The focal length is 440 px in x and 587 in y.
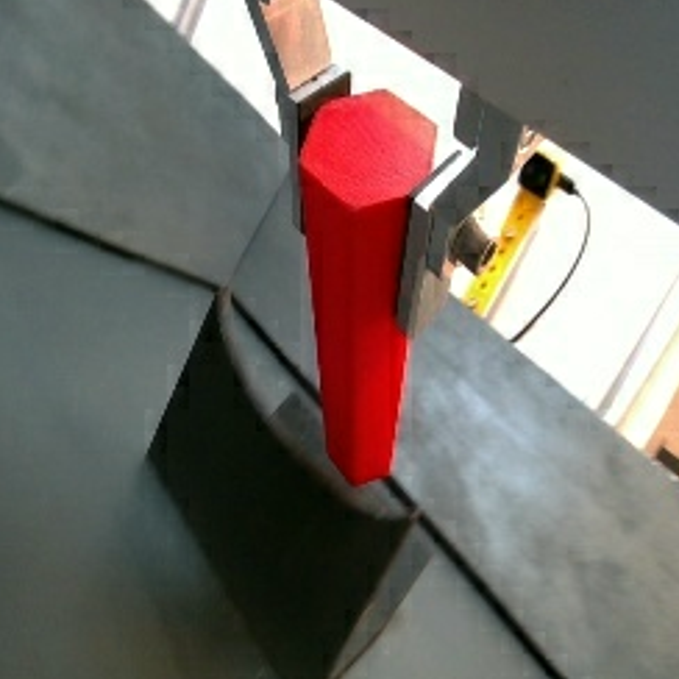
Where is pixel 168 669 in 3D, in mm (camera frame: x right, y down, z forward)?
(-57, 83, 143)

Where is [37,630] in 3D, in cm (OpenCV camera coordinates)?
(-9.0, 6.5, 12.7)

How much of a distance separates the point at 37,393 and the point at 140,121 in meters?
0.28

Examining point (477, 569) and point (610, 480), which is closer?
point (477, 569)

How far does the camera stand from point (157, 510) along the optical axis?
0.19 meters

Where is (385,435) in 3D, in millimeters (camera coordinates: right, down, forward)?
(20, 31, 188)

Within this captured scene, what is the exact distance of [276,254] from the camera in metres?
0.54

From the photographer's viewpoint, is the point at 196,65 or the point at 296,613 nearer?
the point at 296,613

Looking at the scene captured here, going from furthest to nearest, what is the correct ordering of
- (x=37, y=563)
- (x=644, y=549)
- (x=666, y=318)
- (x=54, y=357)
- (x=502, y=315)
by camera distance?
(x=502, y=315) → (x=666, y=318) → (x=644, y=549) → (x=54, y=357) → (x=37, y=563)

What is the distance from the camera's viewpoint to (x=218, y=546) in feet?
0.62

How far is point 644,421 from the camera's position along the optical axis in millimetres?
491

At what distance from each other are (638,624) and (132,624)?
37.0 centimetres

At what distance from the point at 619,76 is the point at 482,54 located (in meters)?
0.02

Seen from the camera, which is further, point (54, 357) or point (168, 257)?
point (168, 257)

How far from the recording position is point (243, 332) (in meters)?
0.46

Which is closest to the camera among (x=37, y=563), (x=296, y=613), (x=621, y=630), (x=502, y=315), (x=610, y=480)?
(x=37, y=563)

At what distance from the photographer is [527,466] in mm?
402

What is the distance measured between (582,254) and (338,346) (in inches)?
20.08

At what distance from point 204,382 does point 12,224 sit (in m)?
0.21

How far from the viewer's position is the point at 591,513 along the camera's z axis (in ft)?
1.25

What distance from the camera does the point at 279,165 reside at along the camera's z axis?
0.62m

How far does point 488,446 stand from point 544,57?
37.5 cm

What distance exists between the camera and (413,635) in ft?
0.81
